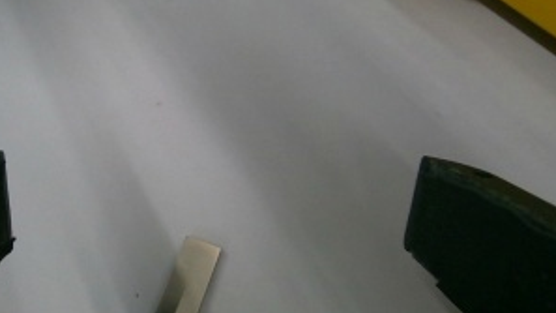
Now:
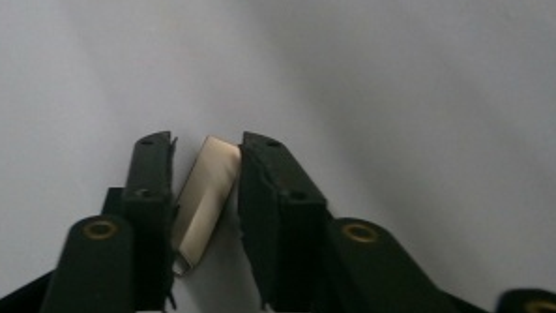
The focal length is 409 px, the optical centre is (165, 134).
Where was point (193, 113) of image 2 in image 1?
[176, 216]
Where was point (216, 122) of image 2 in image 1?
[195, 223]
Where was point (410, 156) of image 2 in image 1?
[365, 247]
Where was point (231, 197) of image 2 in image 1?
[210, 292]
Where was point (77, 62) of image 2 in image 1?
[77, 174]
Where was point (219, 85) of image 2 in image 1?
[197, 189]
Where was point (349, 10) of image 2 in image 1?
[305, 117]
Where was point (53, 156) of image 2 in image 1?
[56, 259]
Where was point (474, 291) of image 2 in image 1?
out of view
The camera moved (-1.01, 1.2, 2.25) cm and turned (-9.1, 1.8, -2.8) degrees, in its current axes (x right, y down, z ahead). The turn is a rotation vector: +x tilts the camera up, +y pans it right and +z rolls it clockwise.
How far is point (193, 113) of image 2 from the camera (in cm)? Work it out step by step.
In image 1: (176, 216)
Lens distortion: small
With the camera's turn undone = (176, 216) rotated by (9.1, -1.8, 2.8) degrees = (161, 150)
Parallax in y = 150 − 113 = 37 px
Pixels from centre = 150 − 134 = 16 px
Depth = (focal length × move down − pixels from centre × move ahead) / parallax = (409 × 1.2 − 16 × 2.25) / 37 = (490.8 − 36) / 37 = 454.8 / 37 = 12.3 cm
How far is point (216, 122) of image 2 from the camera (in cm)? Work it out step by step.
In image 1: (195, 223)
Lens distortion: small
With the camera's turn undone = (195, 223) rotated by (9.1, -1.8, 2.8) degrees = (179, 158)
Parallax in x = 179 − 216 = -37 px
Pixels from centre = 179 − 165 = 14 px
Depth = (focal length × move right − pixels from centre × move ahead) / parallax = (409 × (-1.01) − 14 × 2.25) / (-37) = (-413.09 − 31.5) / (-37) = -444.59 / (-37) = 12.0 cm
